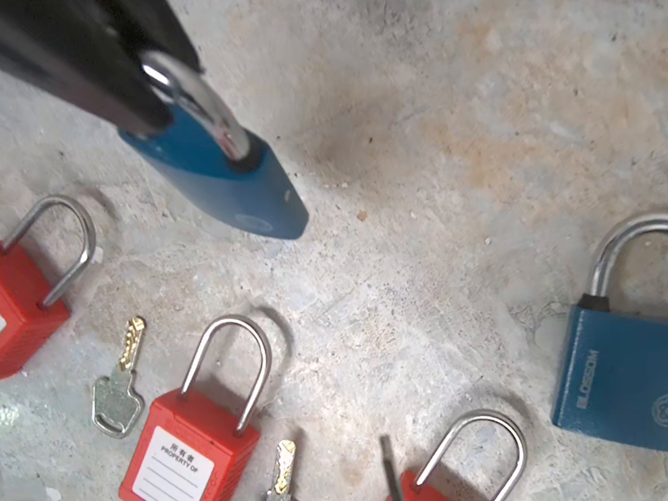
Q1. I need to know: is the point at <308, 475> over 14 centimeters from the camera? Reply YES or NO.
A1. YES

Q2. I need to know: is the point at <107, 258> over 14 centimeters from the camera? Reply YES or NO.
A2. YES

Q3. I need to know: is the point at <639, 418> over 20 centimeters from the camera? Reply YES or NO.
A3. NO

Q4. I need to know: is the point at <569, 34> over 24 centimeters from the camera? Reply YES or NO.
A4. NO

